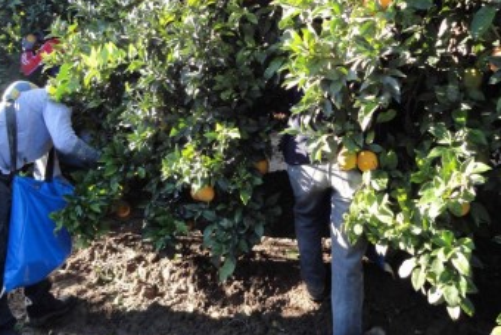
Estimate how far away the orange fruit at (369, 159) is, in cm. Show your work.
Endpoints: (367, 150), (367, 171)
Physical size ≈ 9.0 cm
Apparent size = 171 - 150 = 21 px
Focal length ≈ 570 px
Depth = focal length * physical size / apparent size = 570 * 9.0 / 21 = 244.3 cm
